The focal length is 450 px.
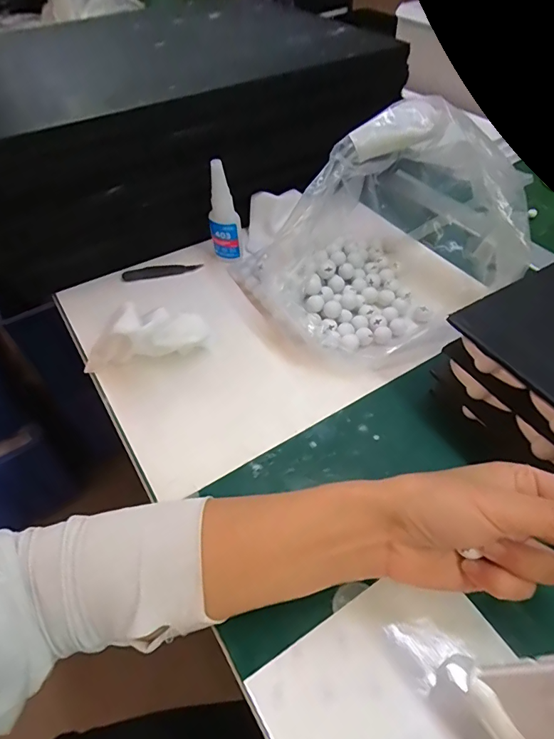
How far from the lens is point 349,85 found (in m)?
0.53

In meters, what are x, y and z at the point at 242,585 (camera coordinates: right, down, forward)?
(-0.019, 0.120, 0.252)

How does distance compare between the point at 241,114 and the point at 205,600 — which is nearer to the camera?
the point at 205,600

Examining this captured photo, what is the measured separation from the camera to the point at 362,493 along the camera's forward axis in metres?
0.25

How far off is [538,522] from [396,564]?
0.244 ft

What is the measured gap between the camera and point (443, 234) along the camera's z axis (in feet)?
1.71

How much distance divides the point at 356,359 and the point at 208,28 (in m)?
0.55

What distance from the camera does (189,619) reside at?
25.0 centimetres

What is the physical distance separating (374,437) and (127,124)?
355mm

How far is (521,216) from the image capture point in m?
0.39

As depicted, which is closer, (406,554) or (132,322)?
(406,554)

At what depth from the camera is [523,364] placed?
0.39 meters

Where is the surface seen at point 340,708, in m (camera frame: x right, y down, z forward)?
(0.035, 0.183, 0.245)

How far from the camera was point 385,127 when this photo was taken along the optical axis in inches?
15.31

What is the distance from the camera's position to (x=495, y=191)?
1.262 feet

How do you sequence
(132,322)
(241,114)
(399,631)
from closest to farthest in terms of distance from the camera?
1. (399,631)
2. (132,322)
3. (241,114)

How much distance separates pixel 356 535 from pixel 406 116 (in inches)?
13.62

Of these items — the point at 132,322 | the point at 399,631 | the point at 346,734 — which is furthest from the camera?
the point at 132,322

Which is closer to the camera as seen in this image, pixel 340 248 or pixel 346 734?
pixel 346 734

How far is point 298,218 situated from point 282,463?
22.8 cm

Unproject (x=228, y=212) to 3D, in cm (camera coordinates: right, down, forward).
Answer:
(-5.1, -16.4, 47.4)

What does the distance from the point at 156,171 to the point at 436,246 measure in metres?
0.32

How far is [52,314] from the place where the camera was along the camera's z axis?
2.931 feet
